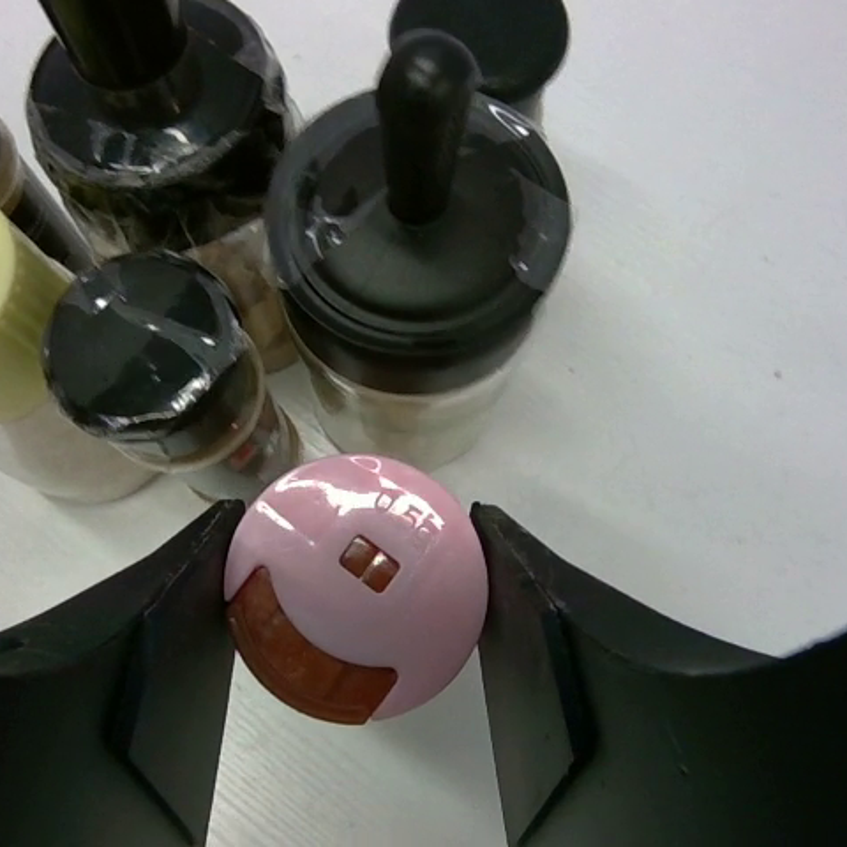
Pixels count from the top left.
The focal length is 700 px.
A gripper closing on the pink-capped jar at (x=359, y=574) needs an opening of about 0.05 m.
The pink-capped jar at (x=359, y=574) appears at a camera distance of 0.12 m.
